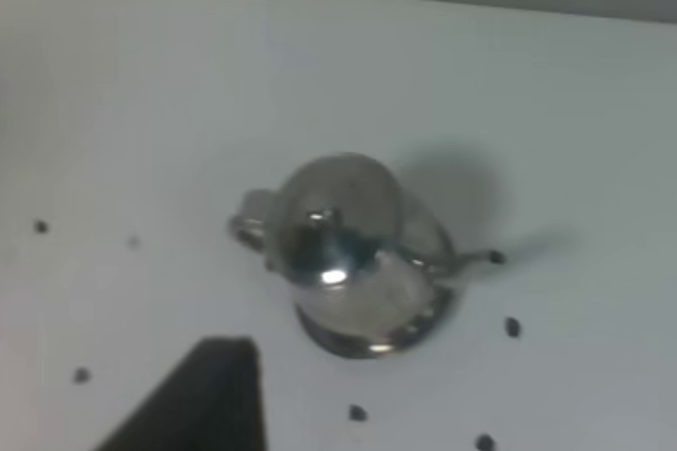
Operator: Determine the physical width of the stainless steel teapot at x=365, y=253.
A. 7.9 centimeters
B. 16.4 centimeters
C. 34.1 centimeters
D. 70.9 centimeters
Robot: A.
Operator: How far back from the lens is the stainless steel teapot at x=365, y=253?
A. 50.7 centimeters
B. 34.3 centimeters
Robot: A.
